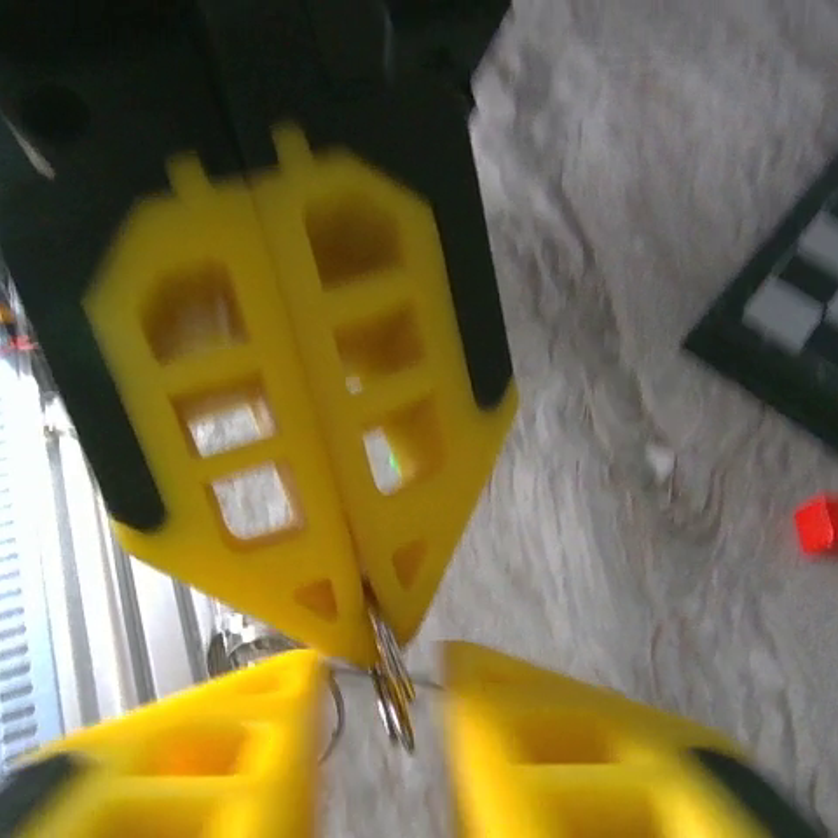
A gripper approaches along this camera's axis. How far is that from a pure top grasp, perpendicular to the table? ~27 deg
